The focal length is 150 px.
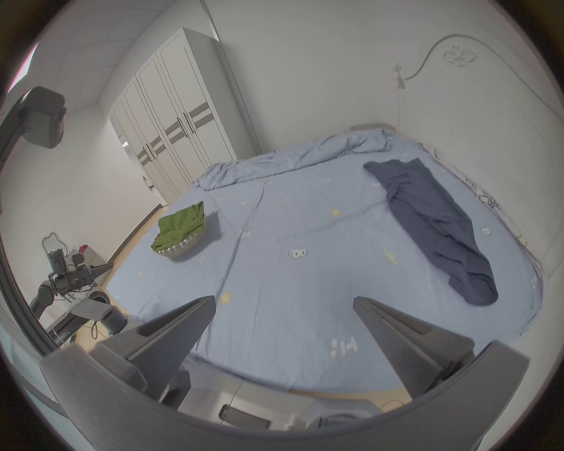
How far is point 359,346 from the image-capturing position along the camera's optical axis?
208 mm

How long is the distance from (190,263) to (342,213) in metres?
0.572

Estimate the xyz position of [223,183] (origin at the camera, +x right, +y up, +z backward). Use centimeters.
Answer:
(-41.9, 31.1, -103.7)

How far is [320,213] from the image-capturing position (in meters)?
0.510

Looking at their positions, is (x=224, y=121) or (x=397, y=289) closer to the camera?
(x=397, y=289)

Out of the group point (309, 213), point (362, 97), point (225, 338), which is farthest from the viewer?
point (362, 97)

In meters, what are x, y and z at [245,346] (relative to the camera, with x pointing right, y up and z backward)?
(-0.074, -0.249, -0.261)

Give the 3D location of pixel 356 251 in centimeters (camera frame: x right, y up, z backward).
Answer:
(19.2, -6.5, -35.9)

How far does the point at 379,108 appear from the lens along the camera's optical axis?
1.213m

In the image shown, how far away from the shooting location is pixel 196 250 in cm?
55.7

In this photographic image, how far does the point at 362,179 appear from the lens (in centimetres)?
60.1

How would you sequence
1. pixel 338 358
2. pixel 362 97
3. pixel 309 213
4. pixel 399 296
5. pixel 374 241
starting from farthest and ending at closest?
pixel 362 97 > pixel 309 213 > pixel 374 241 > pixel 399 296 > pixel 338 358

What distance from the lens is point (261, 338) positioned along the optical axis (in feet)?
0.881

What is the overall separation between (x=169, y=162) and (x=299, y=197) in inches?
75.88

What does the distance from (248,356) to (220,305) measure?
15.2 centimetres

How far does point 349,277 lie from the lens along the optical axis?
31.7 cm

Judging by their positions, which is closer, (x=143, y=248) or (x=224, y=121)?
(x=143, y=248)

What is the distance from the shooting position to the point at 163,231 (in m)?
0.580

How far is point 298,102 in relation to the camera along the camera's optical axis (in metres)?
1.379

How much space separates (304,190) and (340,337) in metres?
0.562

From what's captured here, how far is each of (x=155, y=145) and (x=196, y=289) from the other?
2.057 metres

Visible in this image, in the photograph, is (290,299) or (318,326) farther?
(290,299)

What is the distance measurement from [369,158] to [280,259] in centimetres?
74.4
